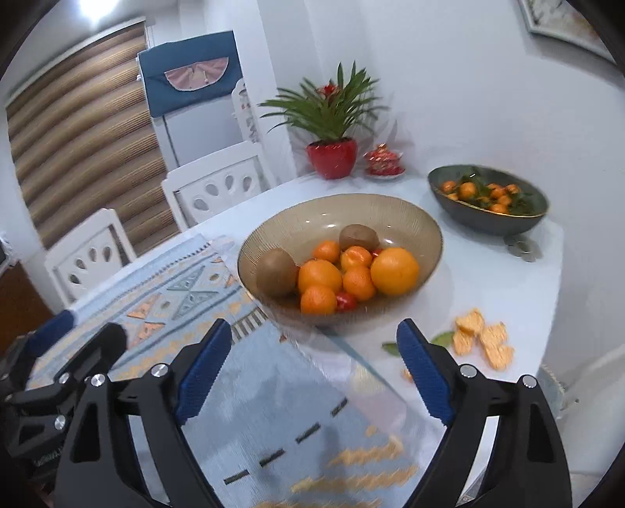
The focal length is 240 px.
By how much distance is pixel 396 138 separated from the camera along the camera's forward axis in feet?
2.045

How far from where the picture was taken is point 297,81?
0.646 metres

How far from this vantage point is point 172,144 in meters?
0.939

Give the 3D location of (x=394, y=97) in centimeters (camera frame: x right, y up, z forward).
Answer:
(23.1, 45.5, 54.4)

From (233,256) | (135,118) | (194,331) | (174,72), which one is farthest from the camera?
(135,118)

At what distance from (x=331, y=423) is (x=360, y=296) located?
0.499 ft

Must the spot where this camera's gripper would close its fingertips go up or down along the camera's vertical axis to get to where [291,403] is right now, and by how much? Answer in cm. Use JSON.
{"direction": "down", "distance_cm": 10.0}

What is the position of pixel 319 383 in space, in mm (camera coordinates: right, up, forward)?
(7, -121, 210)

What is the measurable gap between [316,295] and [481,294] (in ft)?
0.742

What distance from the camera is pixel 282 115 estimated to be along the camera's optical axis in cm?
68.4

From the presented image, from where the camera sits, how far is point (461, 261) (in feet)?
1.073

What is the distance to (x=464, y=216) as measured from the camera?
0.340 metres

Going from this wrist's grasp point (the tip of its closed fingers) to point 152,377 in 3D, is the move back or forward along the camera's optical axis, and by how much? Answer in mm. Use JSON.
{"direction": "back", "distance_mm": 67}

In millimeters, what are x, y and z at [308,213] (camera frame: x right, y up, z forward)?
(-8, 76, 414)

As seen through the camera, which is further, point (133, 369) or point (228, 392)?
point (133, 369)

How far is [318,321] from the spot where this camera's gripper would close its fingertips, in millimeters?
102

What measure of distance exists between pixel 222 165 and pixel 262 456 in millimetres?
789

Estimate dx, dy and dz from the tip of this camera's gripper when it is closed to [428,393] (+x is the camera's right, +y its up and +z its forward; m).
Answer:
(0.043, -0.015, -0.055)

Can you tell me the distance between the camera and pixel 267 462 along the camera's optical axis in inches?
5.90

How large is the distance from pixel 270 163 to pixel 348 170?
0.366 metres

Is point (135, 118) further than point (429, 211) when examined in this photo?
Yes

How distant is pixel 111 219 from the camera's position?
0.587m

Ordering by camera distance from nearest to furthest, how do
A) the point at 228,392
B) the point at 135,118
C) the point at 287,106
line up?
1. the point at 228,392
2. the point at 287,106
3. the point at 135,118

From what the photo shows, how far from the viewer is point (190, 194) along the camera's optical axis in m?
0.688

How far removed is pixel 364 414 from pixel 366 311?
9.4cm

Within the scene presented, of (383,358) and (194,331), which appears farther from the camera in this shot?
(194,331)

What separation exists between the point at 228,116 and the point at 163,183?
2.101 ft
